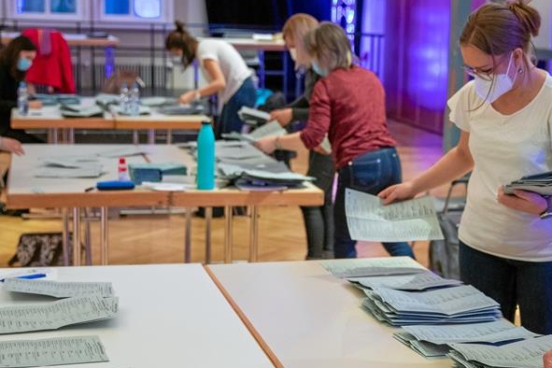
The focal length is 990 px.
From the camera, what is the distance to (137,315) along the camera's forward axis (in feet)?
7.69

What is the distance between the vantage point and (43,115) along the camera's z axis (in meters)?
6.41

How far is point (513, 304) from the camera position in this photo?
282 cm

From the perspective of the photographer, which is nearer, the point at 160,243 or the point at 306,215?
the point at 306,215

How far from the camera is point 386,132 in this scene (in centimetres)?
455

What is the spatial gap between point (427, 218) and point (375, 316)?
61 cm

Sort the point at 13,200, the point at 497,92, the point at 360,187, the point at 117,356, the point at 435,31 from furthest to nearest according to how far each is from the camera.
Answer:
the point at 435,31 → the point at 360,187 → the point at 13,200 → the point at 497,92 → the point at 117,356

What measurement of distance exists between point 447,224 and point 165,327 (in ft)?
8.45

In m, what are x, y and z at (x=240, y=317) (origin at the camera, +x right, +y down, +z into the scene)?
(-0.08, 0.31, 2.33)

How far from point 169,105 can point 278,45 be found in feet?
14.4

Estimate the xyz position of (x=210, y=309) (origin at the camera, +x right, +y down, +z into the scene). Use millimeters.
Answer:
(-157, 304, 2396)

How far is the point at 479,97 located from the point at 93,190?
1787 millimetres

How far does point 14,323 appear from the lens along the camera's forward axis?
87.3 inches

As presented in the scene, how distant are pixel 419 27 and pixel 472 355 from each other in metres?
10.8

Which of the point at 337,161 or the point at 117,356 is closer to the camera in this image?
the point at 117,356

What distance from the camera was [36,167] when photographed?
4480 millimetres

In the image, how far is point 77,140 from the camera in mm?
9710

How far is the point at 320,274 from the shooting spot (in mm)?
2708

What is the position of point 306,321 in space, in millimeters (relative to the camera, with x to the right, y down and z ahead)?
(71, 318, 2270)

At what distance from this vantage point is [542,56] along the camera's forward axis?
27.7ft

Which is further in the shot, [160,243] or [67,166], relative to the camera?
[160,243]

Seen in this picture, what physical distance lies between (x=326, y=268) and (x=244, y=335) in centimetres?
62

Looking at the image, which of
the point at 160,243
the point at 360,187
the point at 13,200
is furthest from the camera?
the point at 160,243
